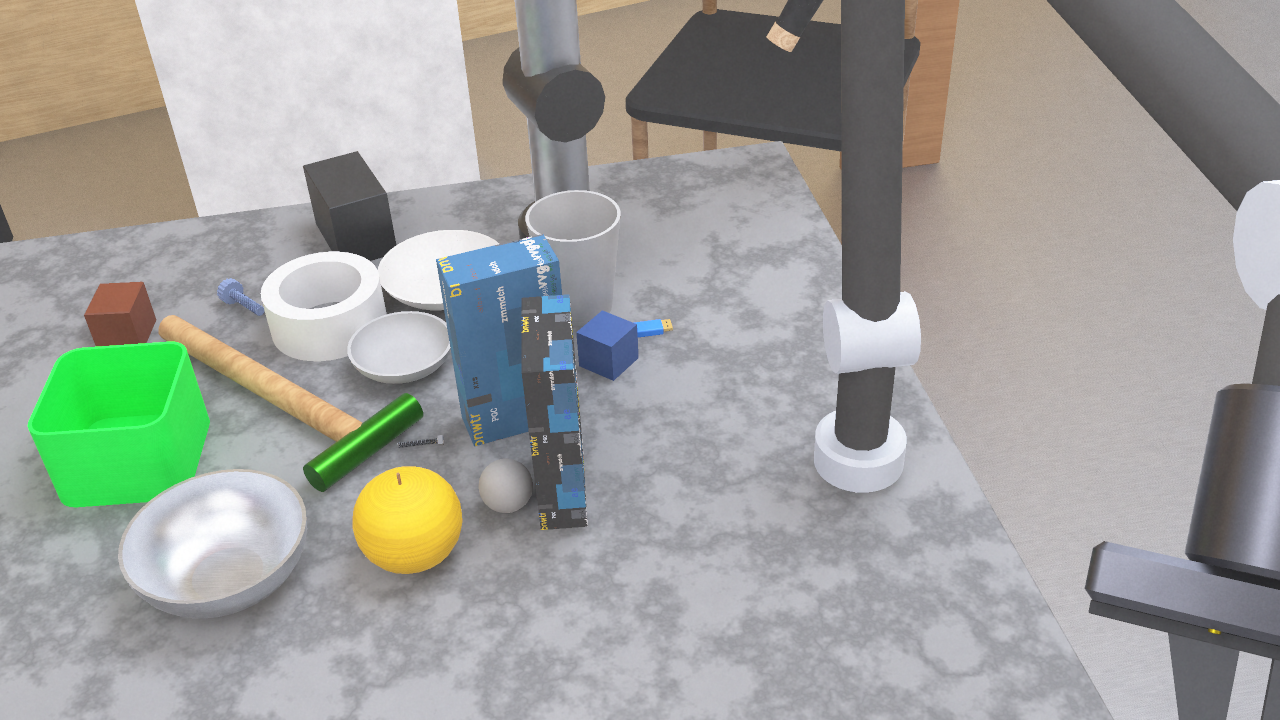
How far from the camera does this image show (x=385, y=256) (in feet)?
4.16

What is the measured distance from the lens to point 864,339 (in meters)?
0.94

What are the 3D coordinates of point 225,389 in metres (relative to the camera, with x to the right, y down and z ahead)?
(-0.373, 0.027, 1.161)

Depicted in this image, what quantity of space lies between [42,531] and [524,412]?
1.294 ft

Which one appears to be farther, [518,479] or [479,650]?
[518,479]

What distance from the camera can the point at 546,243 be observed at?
1.02 m

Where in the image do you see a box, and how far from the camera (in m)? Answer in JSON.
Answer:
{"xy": [350, 206], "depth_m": 1.266}

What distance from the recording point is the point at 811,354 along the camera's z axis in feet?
3.83

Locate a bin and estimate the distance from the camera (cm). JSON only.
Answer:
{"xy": [120, 401], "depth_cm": 112.0}

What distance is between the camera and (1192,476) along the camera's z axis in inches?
82.69

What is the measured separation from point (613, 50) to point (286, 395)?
8.054ft

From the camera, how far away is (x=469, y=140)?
8.513 feet

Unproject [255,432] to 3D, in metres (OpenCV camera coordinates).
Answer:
(-0.332, 0.063, 1.114)

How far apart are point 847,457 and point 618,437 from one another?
198 mm

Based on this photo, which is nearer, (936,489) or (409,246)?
(936,489)

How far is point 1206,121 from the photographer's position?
575 mm

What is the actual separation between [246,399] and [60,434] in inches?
7.06

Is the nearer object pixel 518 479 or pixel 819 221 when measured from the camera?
pixel 518 479

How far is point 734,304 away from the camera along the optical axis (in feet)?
4.04
